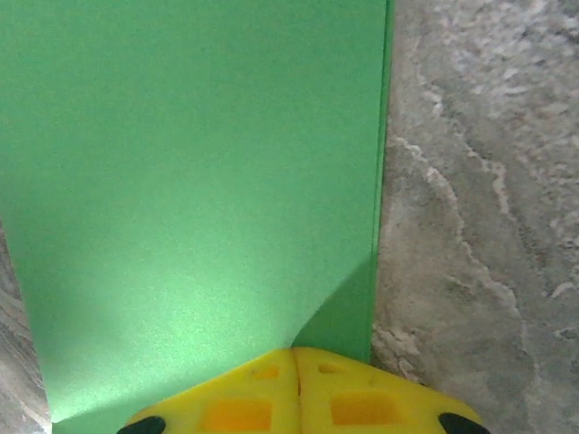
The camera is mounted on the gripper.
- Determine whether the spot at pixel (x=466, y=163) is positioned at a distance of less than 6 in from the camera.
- Yes.
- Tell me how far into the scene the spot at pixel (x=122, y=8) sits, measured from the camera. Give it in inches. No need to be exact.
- The depth is 3 in.
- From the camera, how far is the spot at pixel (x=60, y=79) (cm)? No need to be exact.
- Maybe 9 cm.
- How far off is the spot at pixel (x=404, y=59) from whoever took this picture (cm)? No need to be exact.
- Its depth is about 6 cm.
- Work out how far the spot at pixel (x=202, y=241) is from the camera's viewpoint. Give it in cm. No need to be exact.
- About 9 cm from the camera.
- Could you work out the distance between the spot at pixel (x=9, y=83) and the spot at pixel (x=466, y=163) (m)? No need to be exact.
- Straight line: 0.10 m.
